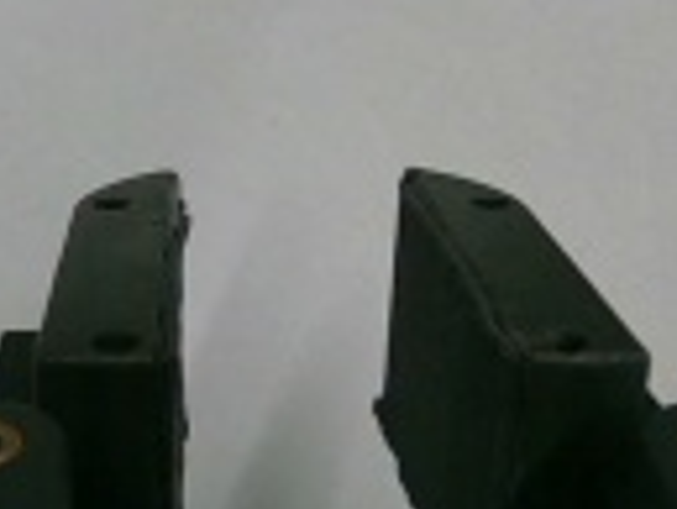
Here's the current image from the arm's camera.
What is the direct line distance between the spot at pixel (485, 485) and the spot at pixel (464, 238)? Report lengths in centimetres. I get 2.2 centimetres.
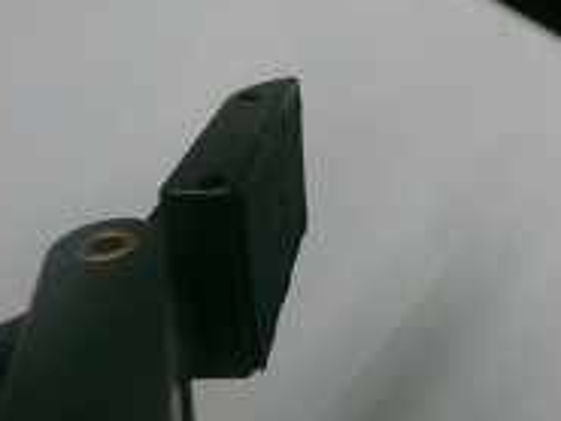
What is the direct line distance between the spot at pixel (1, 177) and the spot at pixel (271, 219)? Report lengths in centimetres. I get 10.4 centimetres.
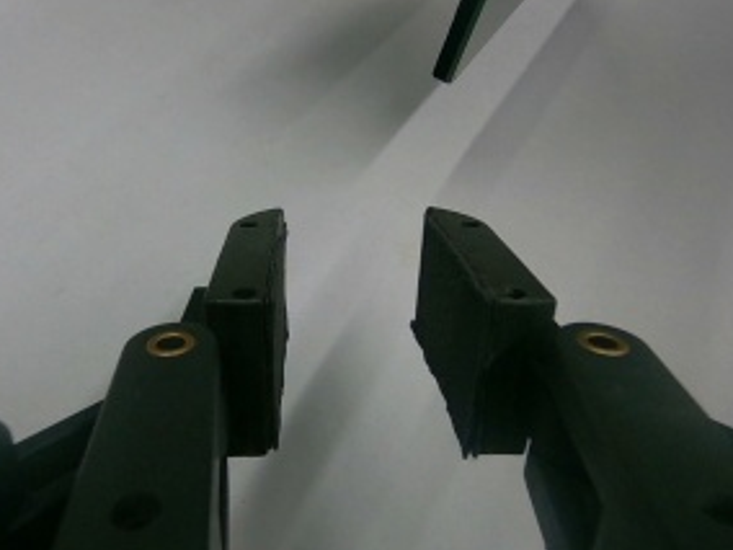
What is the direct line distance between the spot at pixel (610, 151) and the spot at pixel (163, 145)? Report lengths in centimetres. I get 15.4 centimetres.
